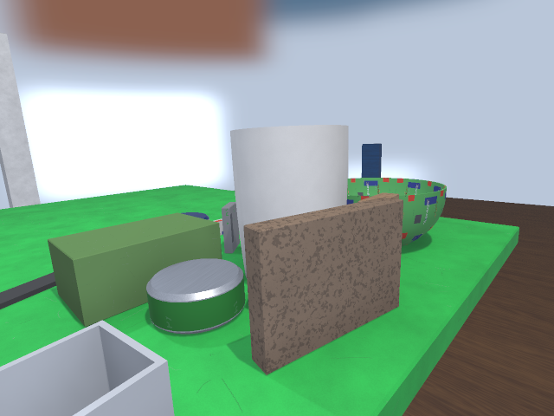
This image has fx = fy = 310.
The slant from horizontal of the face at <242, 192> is 88°.
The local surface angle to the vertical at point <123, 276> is 0°.
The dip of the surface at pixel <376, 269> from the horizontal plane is 90°.
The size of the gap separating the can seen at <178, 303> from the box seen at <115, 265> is 0.8 centimetres.
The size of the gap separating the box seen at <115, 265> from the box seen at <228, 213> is 4.2 centimetres.
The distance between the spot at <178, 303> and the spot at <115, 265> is 8.1 centimetres.
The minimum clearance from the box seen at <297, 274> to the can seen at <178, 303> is 4.8 centimetres.
